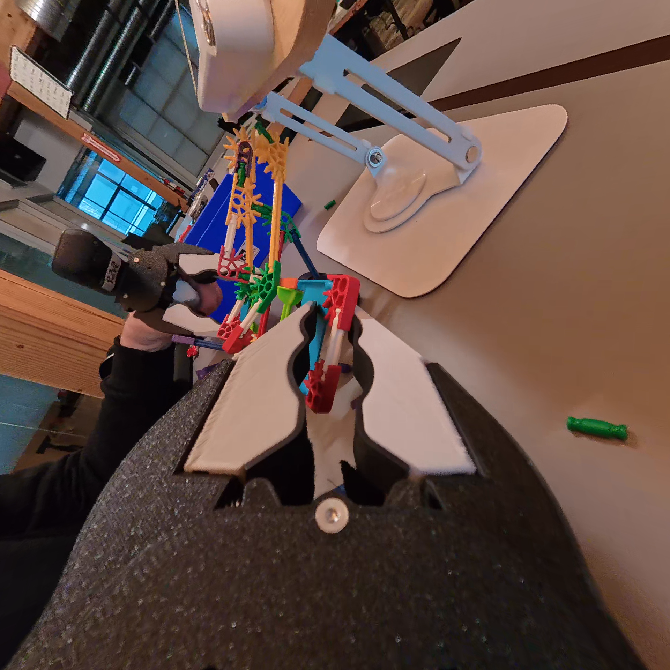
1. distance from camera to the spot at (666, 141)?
0.143 meters
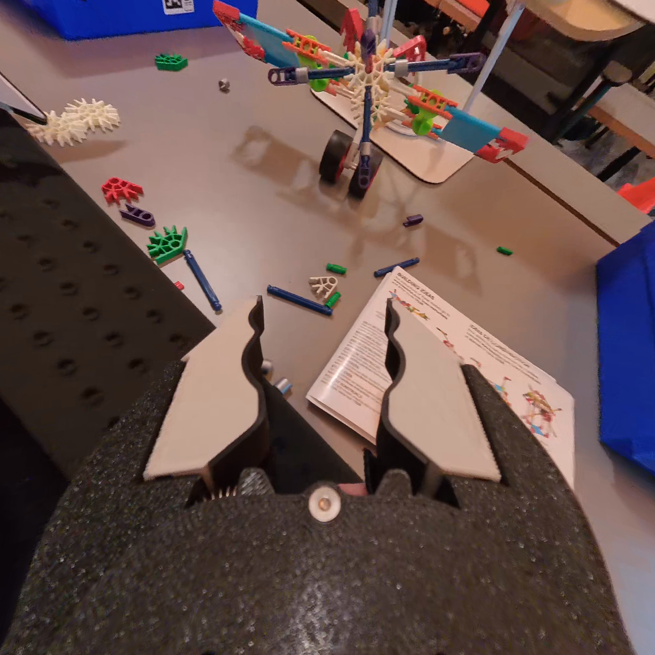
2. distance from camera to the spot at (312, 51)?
0.214 meters
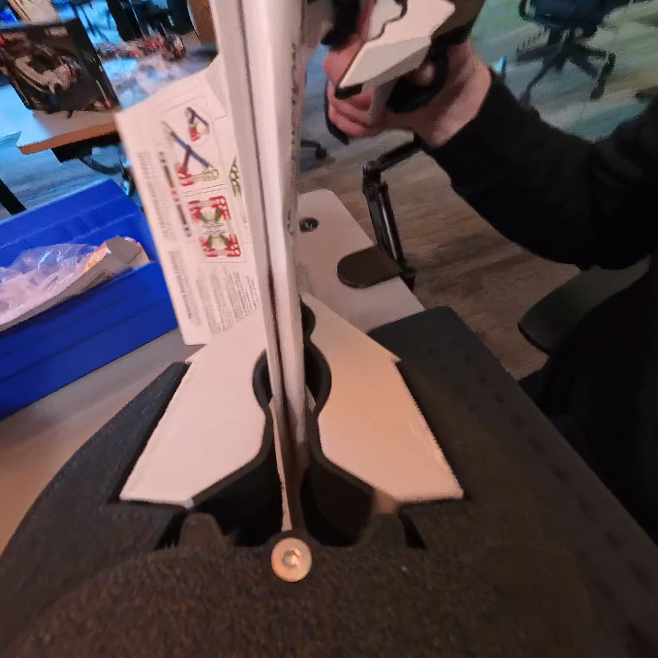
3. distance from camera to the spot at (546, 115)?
2.264 meters
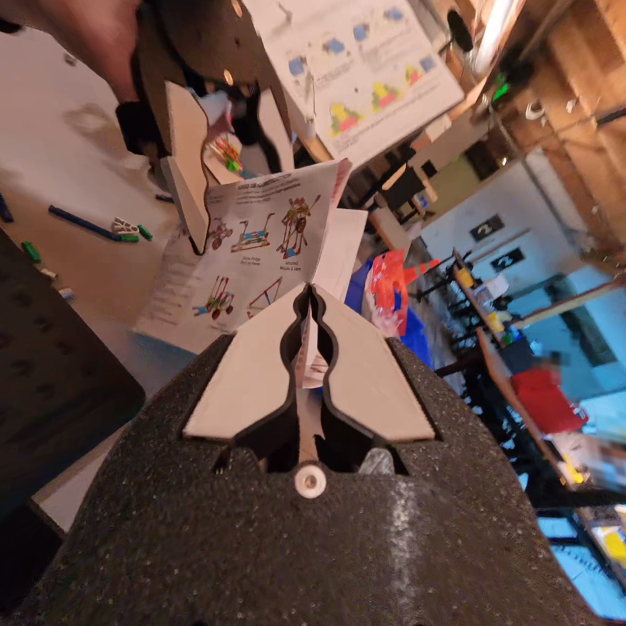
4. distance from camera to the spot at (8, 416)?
0.157 meters
